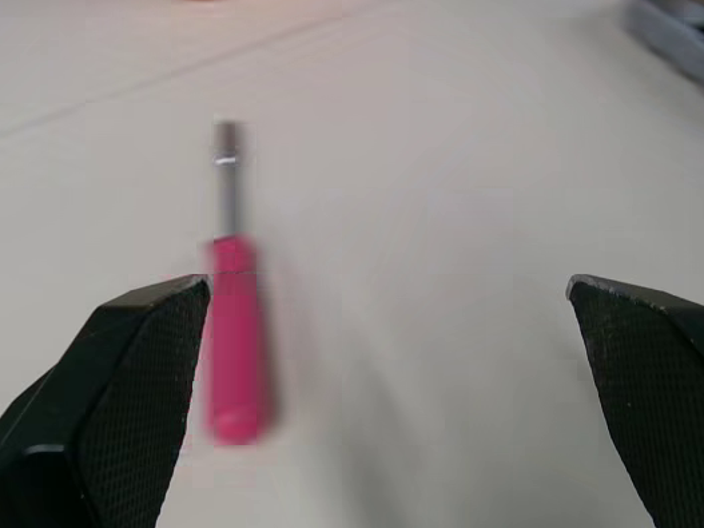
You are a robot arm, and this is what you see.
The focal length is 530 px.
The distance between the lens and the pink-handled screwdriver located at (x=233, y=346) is 18.2 cm.
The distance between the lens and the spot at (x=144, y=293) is 8.3 cm.
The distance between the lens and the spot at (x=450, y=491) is 16.1 cm.
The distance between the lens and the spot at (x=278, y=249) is 22.7 cm.
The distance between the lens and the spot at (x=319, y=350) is 20.0 cm.
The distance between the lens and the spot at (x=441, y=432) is 17.4 cm.
